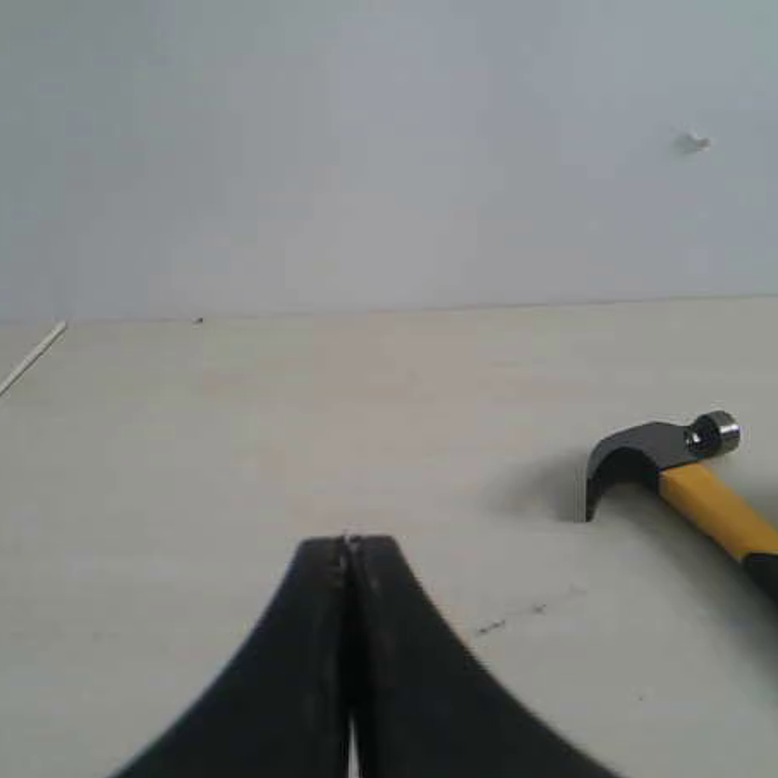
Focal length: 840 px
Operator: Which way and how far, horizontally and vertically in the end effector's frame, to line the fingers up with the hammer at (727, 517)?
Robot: right: 18.2 cm, then down: 13.2 cm
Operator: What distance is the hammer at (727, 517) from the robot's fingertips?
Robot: 33.6 cm
